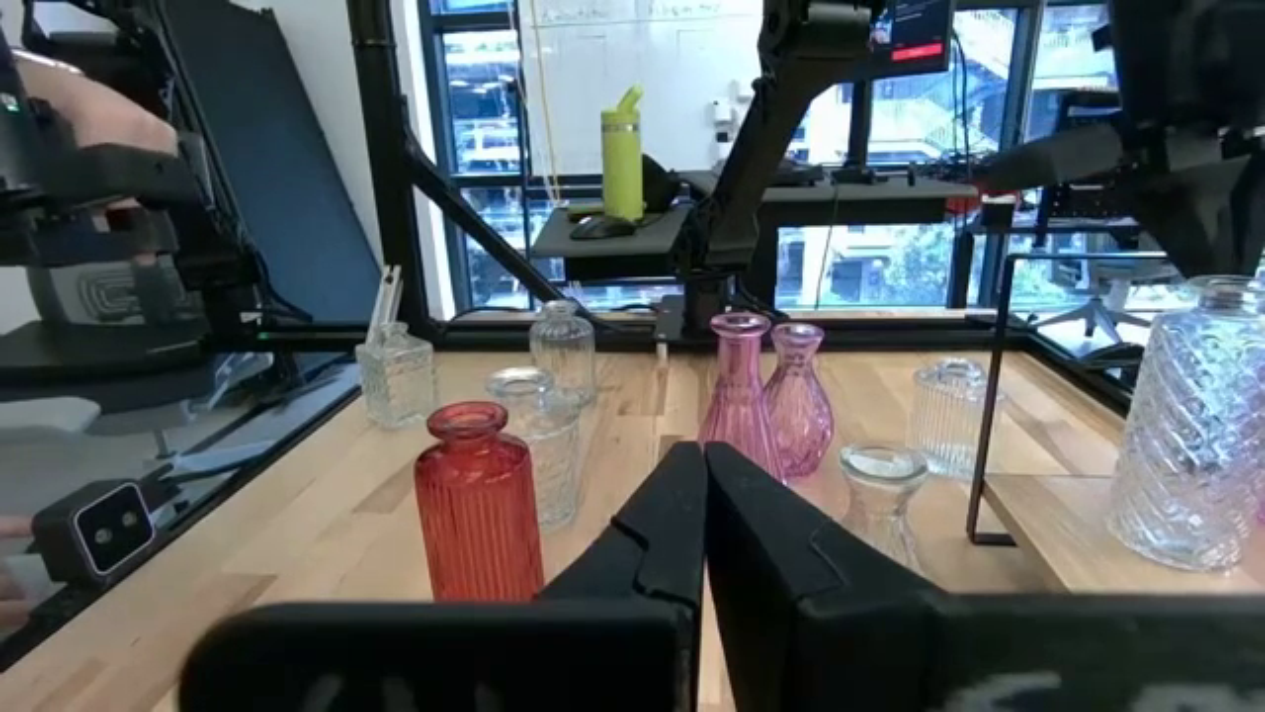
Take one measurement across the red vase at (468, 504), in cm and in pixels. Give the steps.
True size ~ 4.8 cm
Edge pixels: (420, 510), (532, 497)
Apparent size = sqrt((532 - 420)**2 + (510 - 497)**2) = 113 px
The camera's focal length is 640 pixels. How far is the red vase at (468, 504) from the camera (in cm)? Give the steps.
Distance from the camera = focal length * true size / apparent size = 640 * 4.8 / 113 = 27.2 cm
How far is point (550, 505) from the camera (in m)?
0.423
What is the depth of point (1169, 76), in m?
0.280
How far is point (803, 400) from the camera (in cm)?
46.8
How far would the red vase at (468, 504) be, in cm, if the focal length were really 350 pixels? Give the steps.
Distance from the camera = focal length * true size / apparent size = 350 * 4.8 / 113 = 14.9 cm
